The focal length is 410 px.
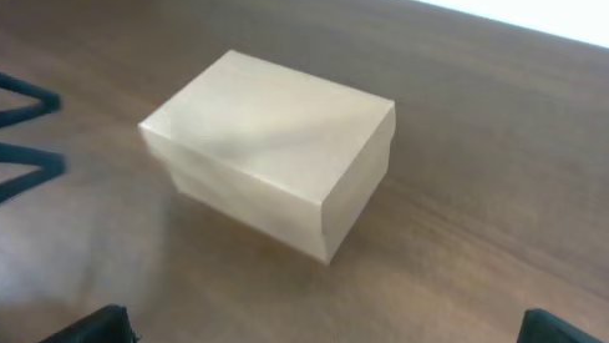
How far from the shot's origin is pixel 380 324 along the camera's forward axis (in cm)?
33.9

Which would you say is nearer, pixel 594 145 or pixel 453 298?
pixel 453 298

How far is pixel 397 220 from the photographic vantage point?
0.406 meters

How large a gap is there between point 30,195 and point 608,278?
0.604m

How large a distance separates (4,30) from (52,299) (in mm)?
594

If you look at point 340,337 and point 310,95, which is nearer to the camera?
point 340,337

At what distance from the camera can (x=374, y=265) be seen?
0.376 m

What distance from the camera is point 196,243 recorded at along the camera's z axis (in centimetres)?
41.2

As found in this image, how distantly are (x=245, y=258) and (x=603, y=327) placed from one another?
0.317 metres

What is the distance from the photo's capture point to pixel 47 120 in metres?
0.564

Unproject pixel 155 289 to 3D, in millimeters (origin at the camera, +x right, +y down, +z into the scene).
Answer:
(-139, 111, 382)

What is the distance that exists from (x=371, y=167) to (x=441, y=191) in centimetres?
9.4

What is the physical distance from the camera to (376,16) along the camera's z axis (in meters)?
0.671

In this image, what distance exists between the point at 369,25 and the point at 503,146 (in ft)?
1.028

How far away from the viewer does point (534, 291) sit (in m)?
0.343

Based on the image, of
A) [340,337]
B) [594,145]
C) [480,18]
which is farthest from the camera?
[480,18]

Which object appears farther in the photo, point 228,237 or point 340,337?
point 228,237

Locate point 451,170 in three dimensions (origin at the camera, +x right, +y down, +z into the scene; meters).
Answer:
(0.164, -0.001, 0.441)

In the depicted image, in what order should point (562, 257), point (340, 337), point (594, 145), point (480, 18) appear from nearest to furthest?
point (340, 337)
point (562, 257)
point (594, 145)
point (480, 18)

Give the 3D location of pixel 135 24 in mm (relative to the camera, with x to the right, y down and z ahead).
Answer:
(-294, -256, 720)

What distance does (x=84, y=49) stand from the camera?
679 millimetres

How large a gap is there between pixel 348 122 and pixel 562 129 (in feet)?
0.959

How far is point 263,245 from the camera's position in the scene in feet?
1.323
